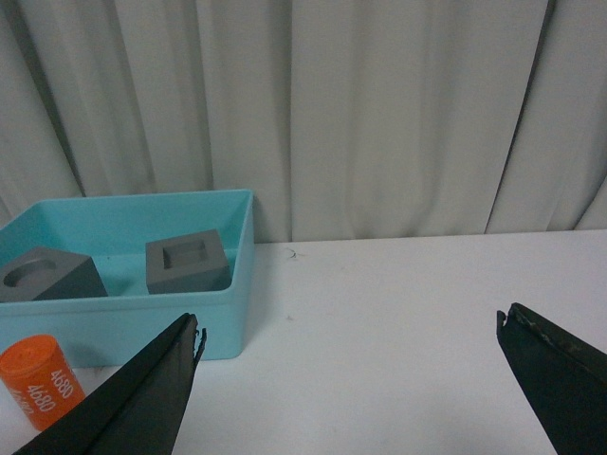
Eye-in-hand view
Please compute the straight-line distance between the spot at [474, 119] and the box seen at [223, 327]. A rough figure will do. Spell it out.
Four hundred sixteen millimetres.
What's the depth to the box seen at [223, 327]? A rough figure will do. Spell it out.
Three hundred eighty-seven millimetres.
How far off is the spot at [353, 441] from whoever took this picture? A rough figure will do. Spell it out.
Three hundred thirty-seven millimetres.
What's the range from the camera to the spot at [474, 119]? A rough figure will do. Spell it out.
Five hundred five millimetres.
From the camera's point of view, is the spot at [336, 367] or the spot at [444, 196] farther away?
The spot at [444, 196].
Distance of the spot at [558, 253] from the lens? A rough figure will do. Spell it out.
Five hundred seventy-four millimetres.
